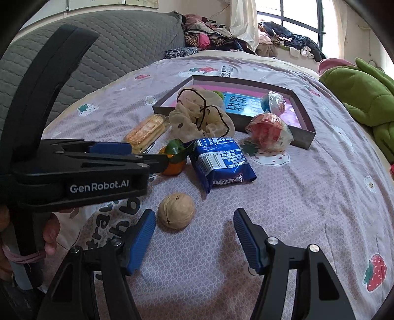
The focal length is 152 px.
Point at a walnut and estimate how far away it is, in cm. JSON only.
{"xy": [176, 210], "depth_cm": 11.9}
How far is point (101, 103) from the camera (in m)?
0.38
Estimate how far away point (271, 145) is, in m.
0.18
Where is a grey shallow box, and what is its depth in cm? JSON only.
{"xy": [305, 137], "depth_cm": 19.6}
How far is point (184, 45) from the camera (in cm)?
125.8
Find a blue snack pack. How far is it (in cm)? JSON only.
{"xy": [221, 162], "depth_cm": 15.2}
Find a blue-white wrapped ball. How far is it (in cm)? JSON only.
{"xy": [273, 102], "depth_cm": 22.8}
